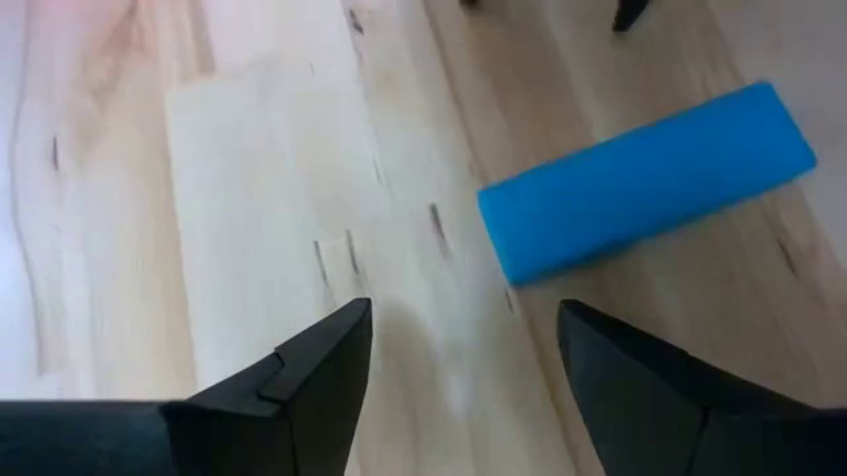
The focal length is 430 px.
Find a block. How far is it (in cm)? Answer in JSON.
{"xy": [649, 179], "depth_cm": 10.7}
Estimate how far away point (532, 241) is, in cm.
10.9
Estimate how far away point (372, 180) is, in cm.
13.1
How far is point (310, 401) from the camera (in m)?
0.06
